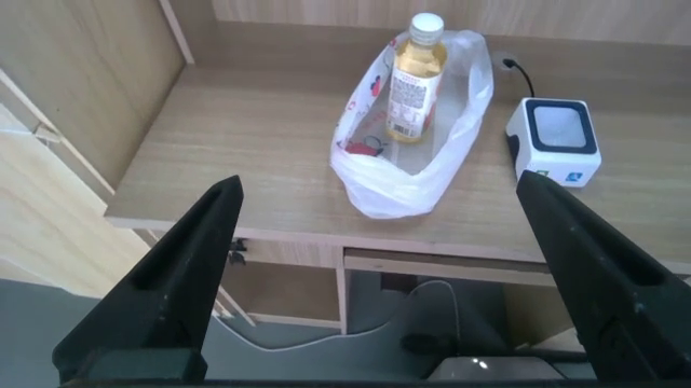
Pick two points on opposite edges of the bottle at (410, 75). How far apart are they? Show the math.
True span ≈ 6.0 cm
Endpoints: (392, 72), (439, 82)
Span in the image = √((439 - 392)² + (82 - 72)²) = 48 px
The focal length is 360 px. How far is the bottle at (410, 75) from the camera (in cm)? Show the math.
Depth = focal length × true span / span in the image = 360 × 6.0 / 48 = 45.0 cm
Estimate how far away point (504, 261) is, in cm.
52.1
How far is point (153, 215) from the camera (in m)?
0.462
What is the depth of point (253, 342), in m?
1.041
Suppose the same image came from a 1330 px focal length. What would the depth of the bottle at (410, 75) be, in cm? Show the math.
Depth = focal length × true span / span in the image = 1330 × 6.0 / 48 = 166.2 cm
